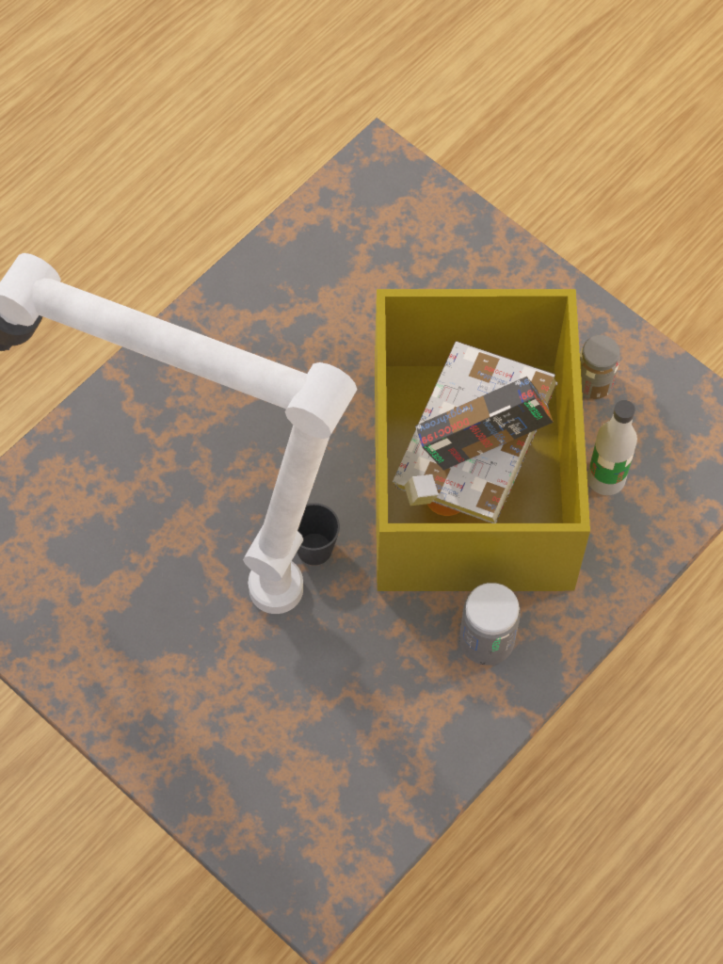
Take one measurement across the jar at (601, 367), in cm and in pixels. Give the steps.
Actual span ≈ 5.5 cm
Edges: (581, 367), (617, 367)
Apparent span = 617 − 581 = 36 px
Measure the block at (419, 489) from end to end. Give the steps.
Actual span ≈ 4.4 cm
Edges: (406, 494), (435, 485)
Apparent span = √((435 − 406)² + (494 − 485)²) = 30 px
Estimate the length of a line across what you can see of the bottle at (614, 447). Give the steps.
Actual span ≈ 5.9 cm
Edges: (595, 442), (633, 452)
Apparent span = √((633 − 595)² + (452 − 442)²) = 39 px
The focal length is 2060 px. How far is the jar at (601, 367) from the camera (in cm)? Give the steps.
Depth = focal length × actual span ÷ apparent span = 2060 × 5.5 ÷ 36 = 314.7 cm
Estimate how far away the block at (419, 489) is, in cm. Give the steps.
Depth = focal length × actual span ÷ apparent span = 2060 × 4.4 ÷ 30 = 302.1 cm
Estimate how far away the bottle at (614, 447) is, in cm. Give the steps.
Depth = focal length × actual span ÷ apparent span = 2060 × 5.9 ÷ 39 = 311.6 cm
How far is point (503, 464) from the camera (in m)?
3.03
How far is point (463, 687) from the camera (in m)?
3.06
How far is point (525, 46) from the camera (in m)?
4.71
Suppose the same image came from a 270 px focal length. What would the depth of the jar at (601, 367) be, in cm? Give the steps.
Depth = focal length × actual span ÷ apparent span = 270 × 5.5 ÷ 36 = 41.2 cm
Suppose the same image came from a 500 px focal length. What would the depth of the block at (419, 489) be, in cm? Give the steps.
Depth = focal length × actual span ÷ apparent span = 500 × 4.4 ÷ 30 = 73.3 cm
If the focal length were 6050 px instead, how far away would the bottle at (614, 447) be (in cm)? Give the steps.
Depth = focal length × actual span ÷ apparent span = 6050 × 5.9 ÷ 39 = 915.3 cm
